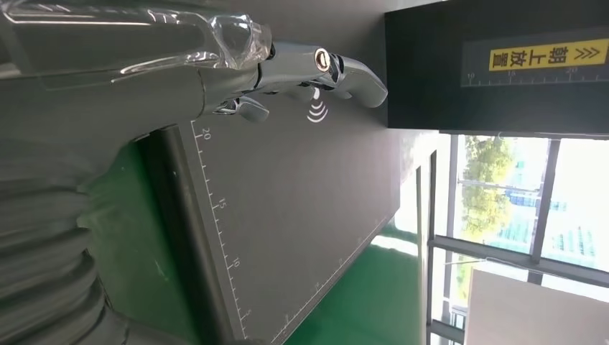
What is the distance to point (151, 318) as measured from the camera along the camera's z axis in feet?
0.693
